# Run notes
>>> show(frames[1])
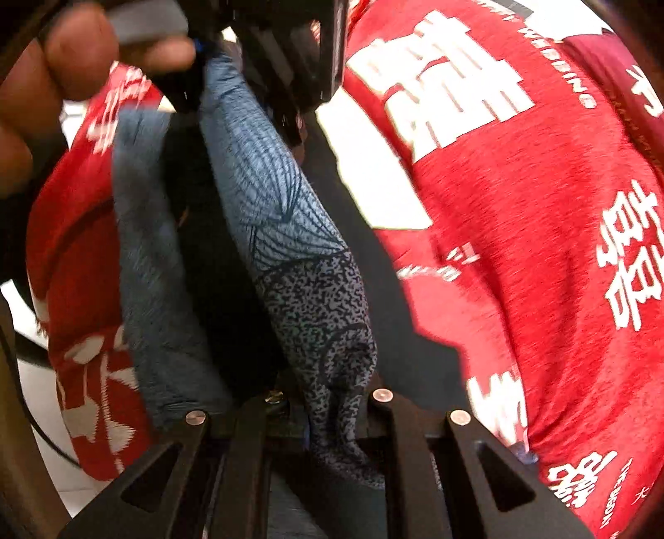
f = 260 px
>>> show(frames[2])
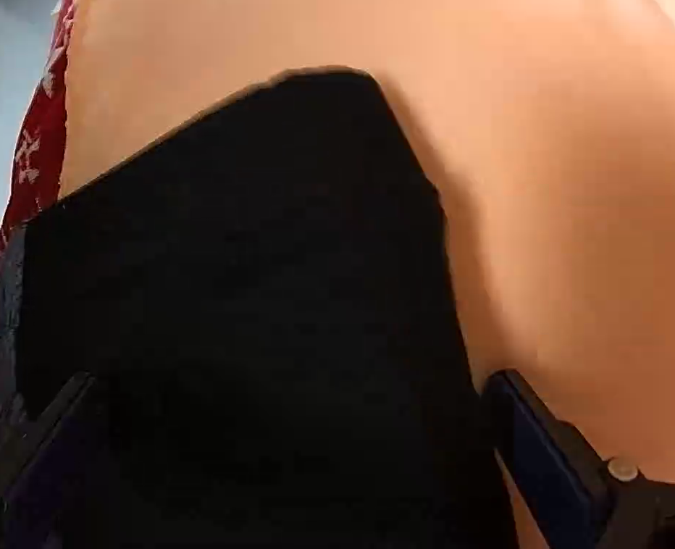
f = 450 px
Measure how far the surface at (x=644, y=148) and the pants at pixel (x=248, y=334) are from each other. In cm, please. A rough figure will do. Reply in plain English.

My estimate is 11 centimeters.

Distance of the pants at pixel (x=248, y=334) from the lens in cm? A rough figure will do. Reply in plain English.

11 centimeters from the camera.

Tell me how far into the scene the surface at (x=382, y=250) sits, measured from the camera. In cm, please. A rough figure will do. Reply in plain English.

10 centimeters from the camera.

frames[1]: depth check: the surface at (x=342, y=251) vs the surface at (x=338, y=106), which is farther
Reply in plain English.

The surface at (x=338, y=106), it's more distant.

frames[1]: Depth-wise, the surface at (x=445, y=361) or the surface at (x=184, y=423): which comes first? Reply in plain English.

Should be the surface at (x=184, y=423).

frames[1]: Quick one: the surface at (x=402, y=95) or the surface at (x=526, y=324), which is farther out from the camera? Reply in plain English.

The surface at (x=402, y=95) is more distant.

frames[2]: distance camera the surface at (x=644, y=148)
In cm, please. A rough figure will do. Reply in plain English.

The depth is 9 centimeters.

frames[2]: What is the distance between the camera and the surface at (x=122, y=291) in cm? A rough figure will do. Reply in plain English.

Approximately 12 centimeters.

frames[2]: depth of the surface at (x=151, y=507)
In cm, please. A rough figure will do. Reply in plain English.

Somewhere near 10 centimeters.

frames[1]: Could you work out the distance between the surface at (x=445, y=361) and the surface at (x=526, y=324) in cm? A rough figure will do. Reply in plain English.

About 25 centimeters apart.

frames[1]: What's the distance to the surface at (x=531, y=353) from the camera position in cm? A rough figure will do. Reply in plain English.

31 centimeters or so.

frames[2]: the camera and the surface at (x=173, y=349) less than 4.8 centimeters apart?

No.

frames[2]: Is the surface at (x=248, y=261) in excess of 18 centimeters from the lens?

No.

